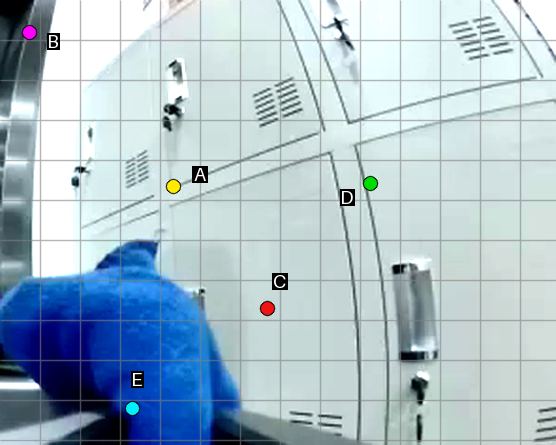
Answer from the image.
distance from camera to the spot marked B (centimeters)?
roughly 54.8 cm
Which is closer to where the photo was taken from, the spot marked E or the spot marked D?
the spot marked E
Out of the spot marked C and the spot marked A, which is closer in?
the spot marked C
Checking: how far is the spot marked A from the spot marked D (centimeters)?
roughly 30.2 cm
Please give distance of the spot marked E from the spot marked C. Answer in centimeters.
roughly 30.4 cm
